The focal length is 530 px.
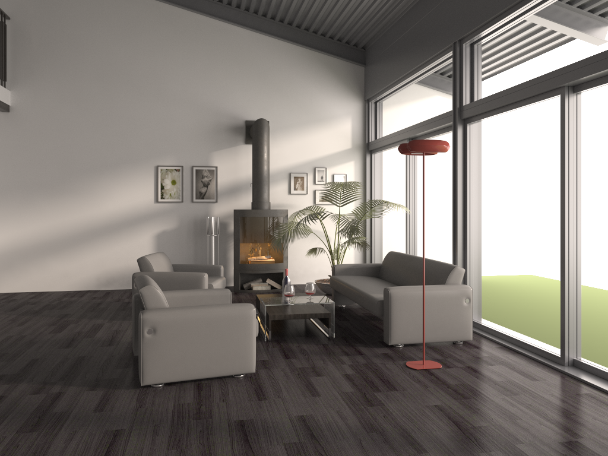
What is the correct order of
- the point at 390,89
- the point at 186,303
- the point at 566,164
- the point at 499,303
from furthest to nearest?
1. the point at 390,89
2. the point at 499,303
3. the point at 186,303
4. the point at 566,164

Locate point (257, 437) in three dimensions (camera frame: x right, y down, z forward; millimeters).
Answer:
(-254, 1266, 2900)

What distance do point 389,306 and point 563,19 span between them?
396cm

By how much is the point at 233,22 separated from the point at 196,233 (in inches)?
134

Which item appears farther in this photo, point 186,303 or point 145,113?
point 145,113

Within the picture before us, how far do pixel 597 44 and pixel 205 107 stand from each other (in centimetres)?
548

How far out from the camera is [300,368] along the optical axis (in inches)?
163

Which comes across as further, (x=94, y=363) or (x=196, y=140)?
(x=196, y=140)

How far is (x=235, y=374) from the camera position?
387 centimetres

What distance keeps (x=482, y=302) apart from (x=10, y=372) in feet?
18.1

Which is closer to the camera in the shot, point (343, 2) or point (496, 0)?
point (496, 0)

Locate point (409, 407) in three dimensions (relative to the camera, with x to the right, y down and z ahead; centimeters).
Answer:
(67, 127, 334)

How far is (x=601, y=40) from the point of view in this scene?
6012mm

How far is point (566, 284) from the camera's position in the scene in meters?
4.13

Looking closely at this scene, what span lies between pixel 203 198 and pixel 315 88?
2.58 meters

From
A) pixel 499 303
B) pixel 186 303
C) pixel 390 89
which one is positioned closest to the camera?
pixel 186 303

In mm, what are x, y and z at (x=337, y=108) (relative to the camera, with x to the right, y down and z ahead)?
(561, -1652, 8806)

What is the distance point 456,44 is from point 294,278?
179 inches

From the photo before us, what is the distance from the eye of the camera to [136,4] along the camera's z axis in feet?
26.9

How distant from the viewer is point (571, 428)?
118 inches

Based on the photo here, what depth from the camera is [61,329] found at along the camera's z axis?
5450mm

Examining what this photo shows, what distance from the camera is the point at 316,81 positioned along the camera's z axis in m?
8.73

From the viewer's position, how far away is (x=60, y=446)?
9.14 ft
